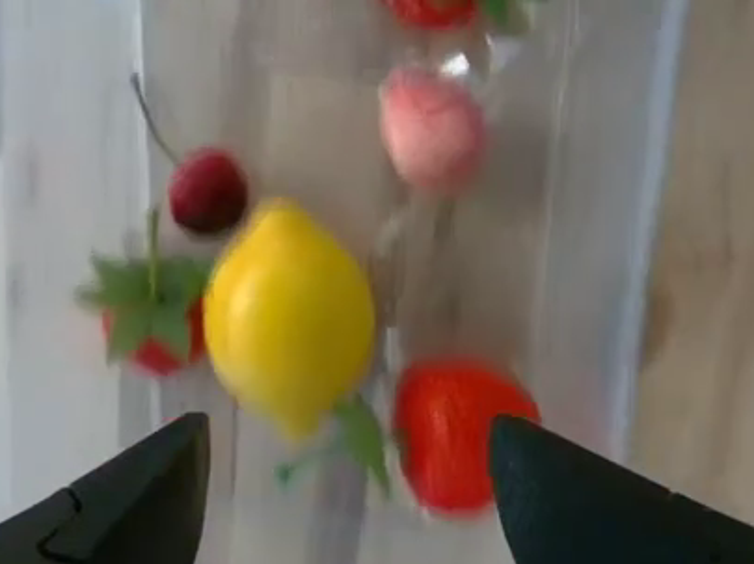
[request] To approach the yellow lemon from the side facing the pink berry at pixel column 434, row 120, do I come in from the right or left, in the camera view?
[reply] right
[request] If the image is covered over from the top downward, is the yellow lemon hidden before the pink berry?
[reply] no
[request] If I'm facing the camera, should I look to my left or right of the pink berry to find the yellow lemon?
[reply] right
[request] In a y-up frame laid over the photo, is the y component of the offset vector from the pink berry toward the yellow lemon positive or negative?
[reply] negative
